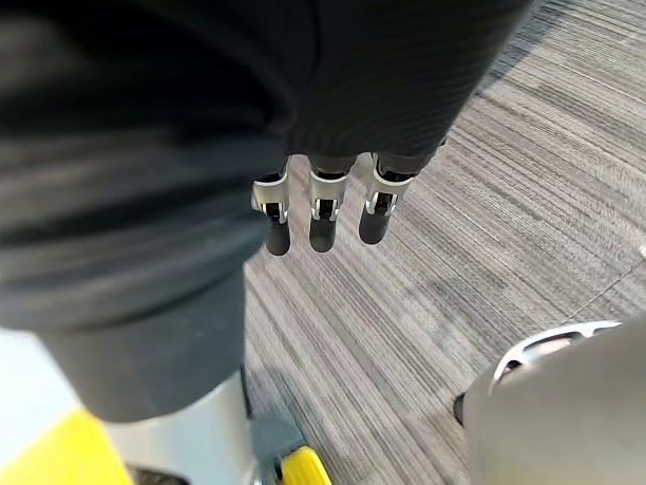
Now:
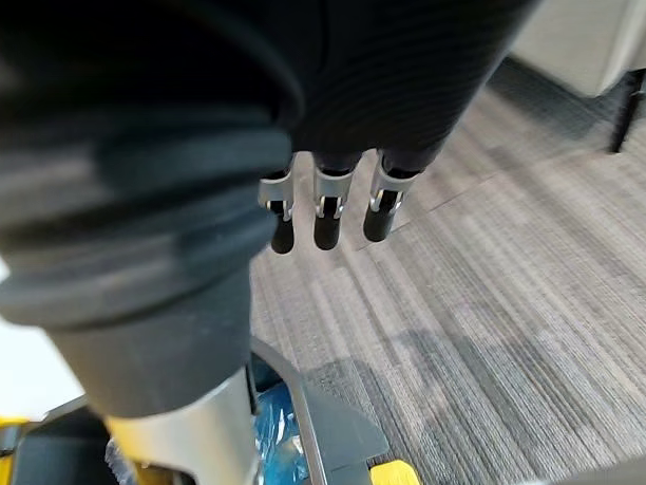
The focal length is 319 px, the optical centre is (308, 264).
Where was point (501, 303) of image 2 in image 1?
[379, 296]
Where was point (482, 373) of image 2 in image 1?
[370, 358]
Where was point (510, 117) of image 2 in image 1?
hidden
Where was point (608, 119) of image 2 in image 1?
hidden
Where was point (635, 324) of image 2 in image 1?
[477, 297]
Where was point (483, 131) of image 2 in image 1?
hidden
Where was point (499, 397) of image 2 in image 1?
[383, 376]
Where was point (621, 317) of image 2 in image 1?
[466, 292]
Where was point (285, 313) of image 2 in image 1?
hidden
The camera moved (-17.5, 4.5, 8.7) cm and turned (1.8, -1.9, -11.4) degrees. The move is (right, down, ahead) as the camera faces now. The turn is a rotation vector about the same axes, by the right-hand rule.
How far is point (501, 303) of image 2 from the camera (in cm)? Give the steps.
In image 1: (379, 296)
Lens distortion: small
With the camera's turn undone = (379, 296) rotated by (-1.8, 1.9, 11.4) degrees = (382, 321)
Disparity in x = 382 - 501 = -119 px
Pixels from centre = 382 - 308 = 74 px
Depth = (focal length × move right - pixels from centre × move ahead) / disparity = (319 × (-17.5) - 74 × 8.7) / (-119) = (-5582.5 - 643.8) / (-119) = -6226.3 / (-119) = 52.3 cm
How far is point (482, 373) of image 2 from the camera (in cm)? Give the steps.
In image 1: (370, 358)
Lens distortion: small
With the camera's turn undone = (370, 358) rotated by (-1.8, 1.9, 11.4) degrees = (360, 381)
Disparity in x = 360 - 482 = -122 px
Pixels from centre = 360 - 308 = 52 px
Depth = (focal length × move right - pixels from centre × move ahead) / disparity = (319 × (-17.5) - 52 × 8.7) / (-122) = (-5582.5 - 452.4) / (-122) = -6034.9 / (-122) = 49.5 cm
